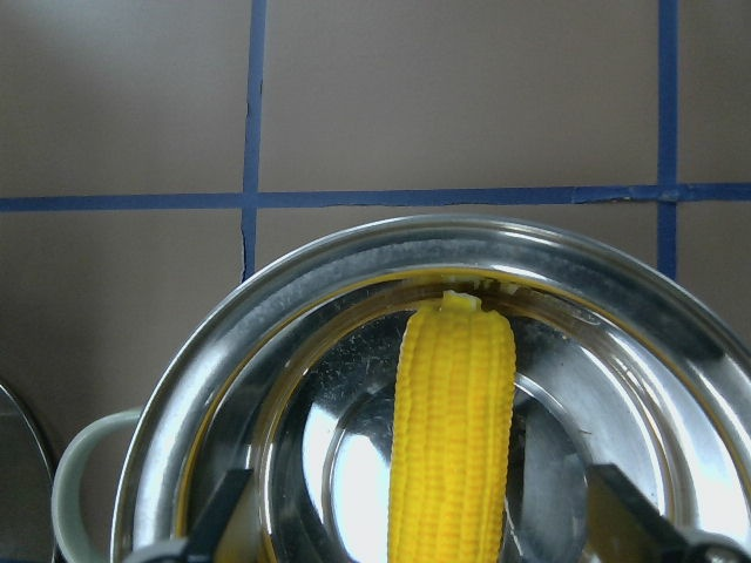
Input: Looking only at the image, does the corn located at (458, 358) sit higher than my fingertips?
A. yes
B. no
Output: A.
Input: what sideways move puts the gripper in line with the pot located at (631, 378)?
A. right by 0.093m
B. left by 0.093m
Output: A.
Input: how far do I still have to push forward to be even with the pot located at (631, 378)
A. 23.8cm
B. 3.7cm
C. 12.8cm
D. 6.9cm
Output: D.
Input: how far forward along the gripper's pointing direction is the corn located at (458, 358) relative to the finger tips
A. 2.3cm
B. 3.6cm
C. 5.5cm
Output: C.
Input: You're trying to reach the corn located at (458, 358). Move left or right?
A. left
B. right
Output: B.
